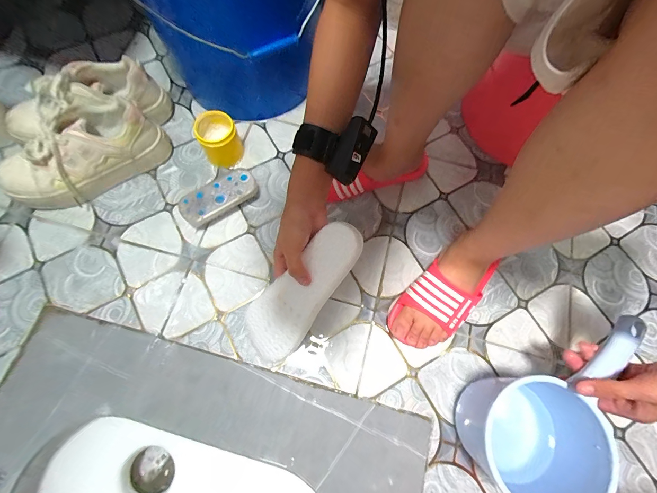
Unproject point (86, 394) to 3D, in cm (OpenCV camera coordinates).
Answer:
(-34.0, 20.7, 42.1)

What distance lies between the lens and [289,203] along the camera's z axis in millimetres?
352

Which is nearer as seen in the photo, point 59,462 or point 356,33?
point 356,33

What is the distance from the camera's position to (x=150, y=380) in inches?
17.09

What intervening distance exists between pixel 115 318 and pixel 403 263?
0.454 metres

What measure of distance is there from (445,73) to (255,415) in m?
0.475

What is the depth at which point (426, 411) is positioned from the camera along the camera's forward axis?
0.431 metres

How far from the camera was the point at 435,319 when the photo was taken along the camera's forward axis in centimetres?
43.4

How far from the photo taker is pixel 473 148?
1.920ft

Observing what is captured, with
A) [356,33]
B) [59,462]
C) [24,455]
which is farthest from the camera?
[59,462]

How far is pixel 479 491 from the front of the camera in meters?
0.404

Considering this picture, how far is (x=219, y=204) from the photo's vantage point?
0.484 meters

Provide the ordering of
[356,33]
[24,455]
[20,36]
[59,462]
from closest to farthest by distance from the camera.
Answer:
[356,33] → [24,455] → [59,462] → [20,36]

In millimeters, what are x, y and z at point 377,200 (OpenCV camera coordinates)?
(86, -81, 537)

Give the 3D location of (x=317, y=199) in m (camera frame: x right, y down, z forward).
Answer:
(-0.013, -0.056, 0.359)

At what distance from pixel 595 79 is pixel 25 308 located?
0.700 m

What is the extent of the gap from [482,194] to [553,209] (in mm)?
329

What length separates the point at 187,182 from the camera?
0.539 metres

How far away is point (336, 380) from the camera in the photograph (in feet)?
1.438

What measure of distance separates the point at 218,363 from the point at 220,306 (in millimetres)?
84

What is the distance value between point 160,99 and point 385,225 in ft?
1.501

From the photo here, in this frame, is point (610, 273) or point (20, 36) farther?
point (20, 36)

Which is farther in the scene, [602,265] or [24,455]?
[602,265]
